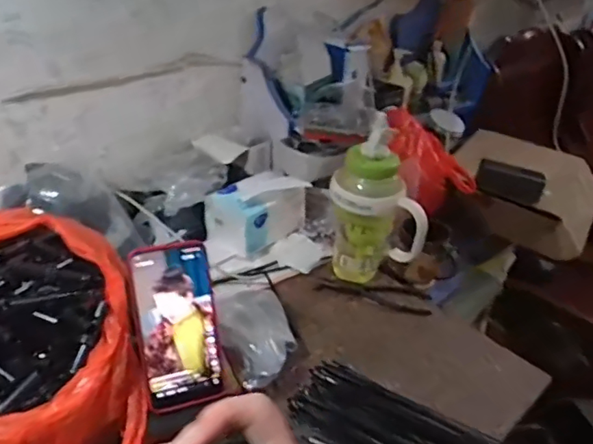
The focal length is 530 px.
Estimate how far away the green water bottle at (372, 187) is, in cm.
76.9
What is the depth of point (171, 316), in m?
0.525
